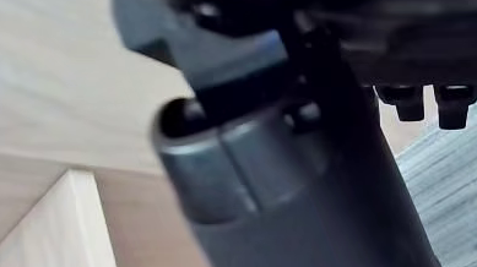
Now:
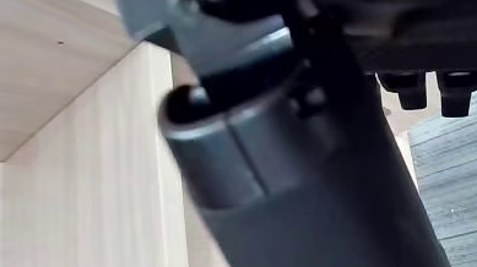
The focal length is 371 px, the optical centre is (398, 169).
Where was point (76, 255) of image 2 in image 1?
out of view
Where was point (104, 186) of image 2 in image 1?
out of view
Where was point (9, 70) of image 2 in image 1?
out of view
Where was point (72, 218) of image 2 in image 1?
out of view
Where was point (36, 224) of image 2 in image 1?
out of view
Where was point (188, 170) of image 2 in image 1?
on the gripper
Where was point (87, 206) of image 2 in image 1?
out of view
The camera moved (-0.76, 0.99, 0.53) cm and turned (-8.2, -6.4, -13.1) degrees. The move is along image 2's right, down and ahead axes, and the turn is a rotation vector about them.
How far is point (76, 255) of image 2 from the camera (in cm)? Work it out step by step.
Match in image 1: out of view, so can't triangulate
Estimated depth ~ 33.4 cm
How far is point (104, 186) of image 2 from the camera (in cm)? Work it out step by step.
Match in image 1: out of view, so can't triangulate
Estimated depth ~ 32.1 cm
